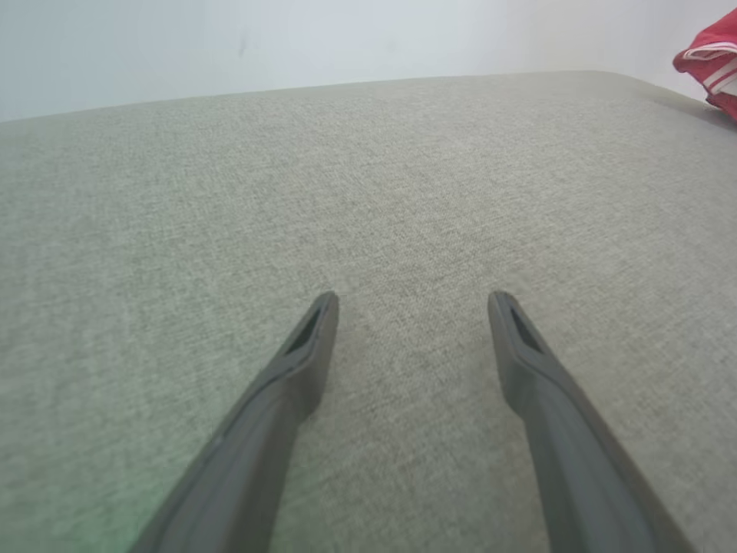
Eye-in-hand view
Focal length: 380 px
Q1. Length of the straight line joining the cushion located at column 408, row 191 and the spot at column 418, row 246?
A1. Roughly 0.039 m.

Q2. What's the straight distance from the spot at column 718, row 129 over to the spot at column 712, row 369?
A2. Roughly 0.301 m.

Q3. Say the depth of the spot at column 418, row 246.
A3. Roughly 0.138 m.

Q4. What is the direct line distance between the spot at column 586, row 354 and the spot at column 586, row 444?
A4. Roughly 0.051 m.

